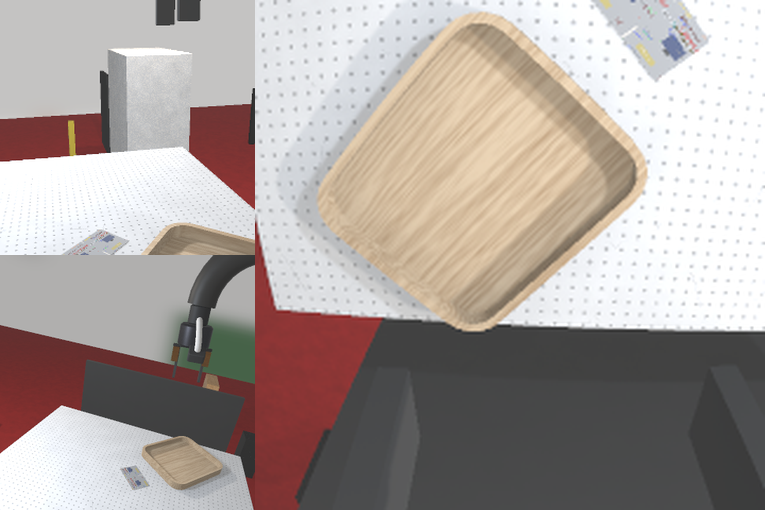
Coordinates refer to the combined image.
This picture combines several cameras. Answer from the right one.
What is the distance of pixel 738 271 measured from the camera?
40.9 cm

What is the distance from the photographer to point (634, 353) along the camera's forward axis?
789 millimetres

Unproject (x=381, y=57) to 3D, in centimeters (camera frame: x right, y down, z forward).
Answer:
(-9.8, -14.9, 34.6)

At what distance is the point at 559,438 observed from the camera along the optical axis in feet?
2.051

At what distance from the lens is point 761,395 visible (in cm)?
68.4

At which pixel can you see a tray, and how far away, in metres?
(481, 175), 0.382 metres

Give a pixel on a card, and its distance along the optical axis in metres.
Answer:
[648, 15], 0.320 metres

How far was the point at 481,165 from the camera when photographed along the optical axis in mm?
379

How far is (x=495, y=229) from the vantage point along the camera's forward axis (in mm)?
402

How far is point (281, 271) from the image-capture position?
43.7 centimetres

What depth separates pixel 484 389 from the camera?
0.712 m
